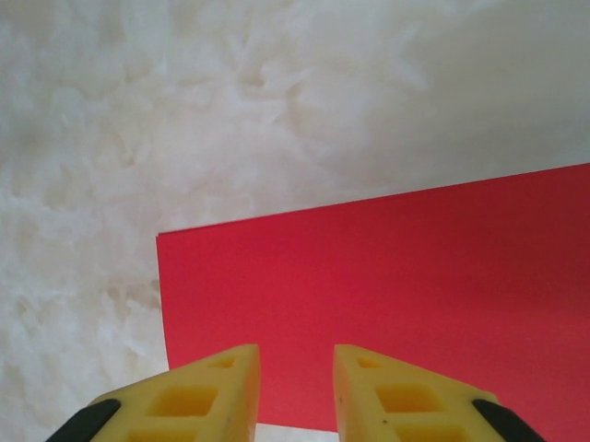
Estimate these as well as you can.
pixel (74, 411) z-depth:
23 cm
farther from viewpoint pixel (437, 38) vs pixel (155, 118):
pixel (155, 118)
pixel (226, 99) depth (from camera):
17 cm
